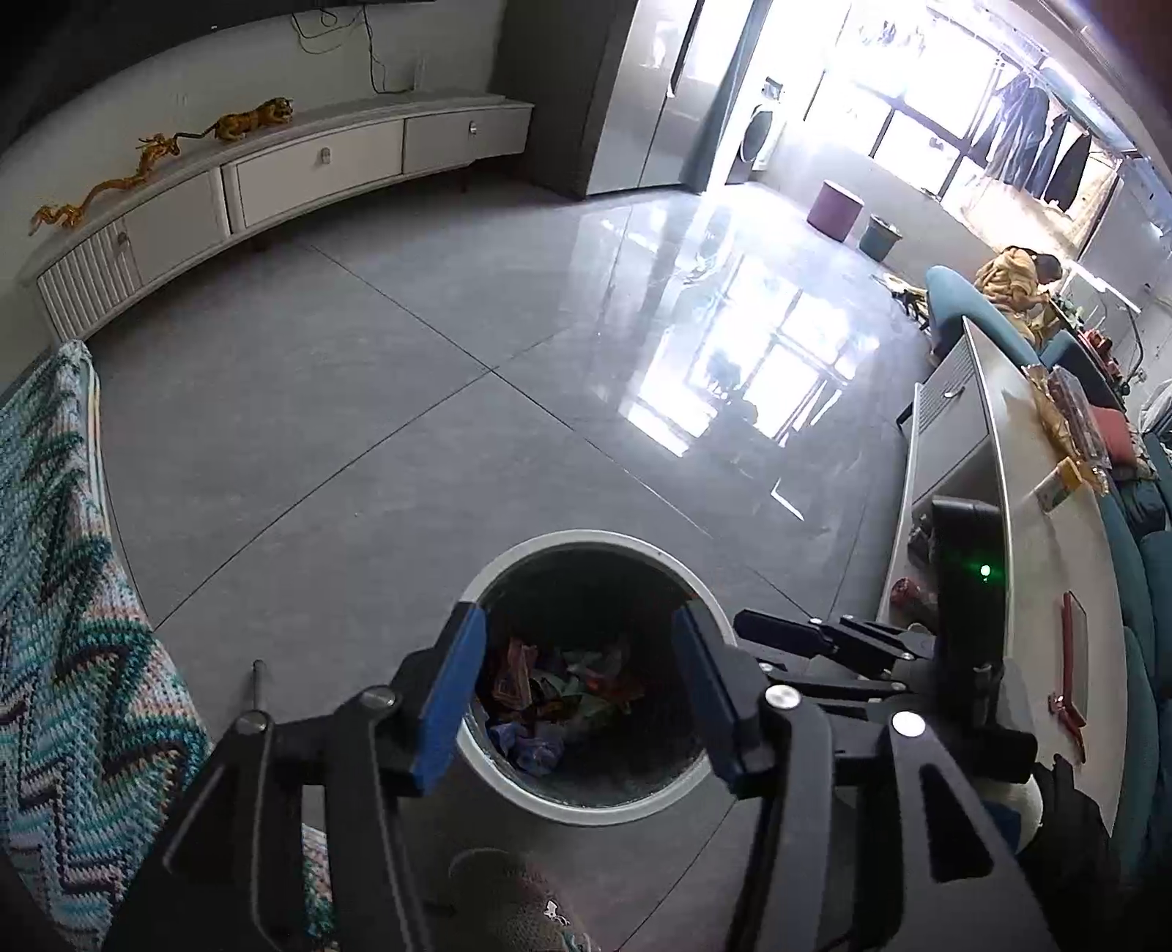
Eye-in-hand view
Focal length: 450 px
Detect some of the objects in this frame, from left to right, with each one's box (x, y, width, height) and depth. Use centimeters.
1. round trash can: [458, 530, 278, 295]; 45.9 cm
2. crumpled plastic wrapper: [492, 637, 46, 74]; 45.2 cm
3. round trash can: [858, 215, 44, 48]; 224.3 cm

